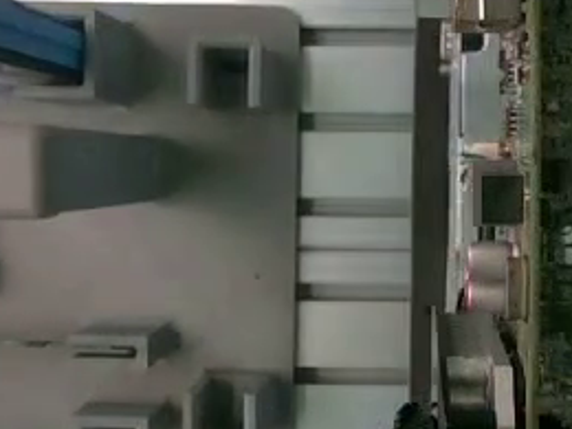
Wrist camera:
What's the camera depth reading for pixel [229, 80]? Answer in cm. 38.6 centimetres.
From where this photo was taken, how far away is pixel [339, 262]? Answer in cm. 41.0 centimetres.
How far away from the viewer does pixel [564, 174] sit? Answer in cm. 37.1 centimetres.
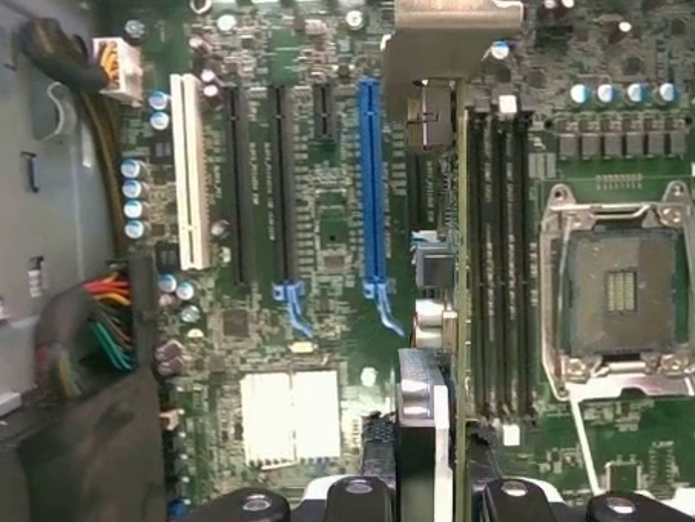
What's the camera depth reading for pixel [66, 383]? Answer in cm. 22.3 centimetres.
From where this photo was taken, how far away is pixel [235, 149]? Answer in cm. 27.7 centimetres.
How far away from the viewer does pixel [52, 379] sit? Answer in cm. 22.3 centimetres.
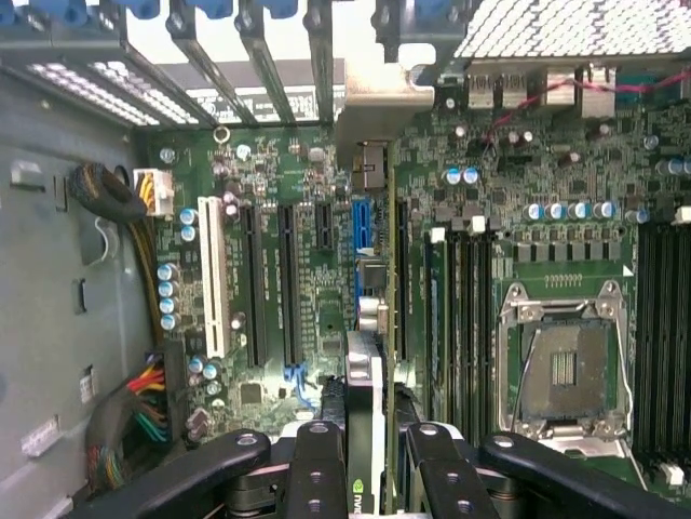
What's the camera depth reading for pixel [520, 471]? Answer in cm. 9.1 centimetres.
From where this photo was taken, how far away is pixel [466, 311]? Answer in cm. 24.1 centimetres.
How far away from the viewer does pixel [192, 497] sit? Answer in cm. 8.2 centimetres.
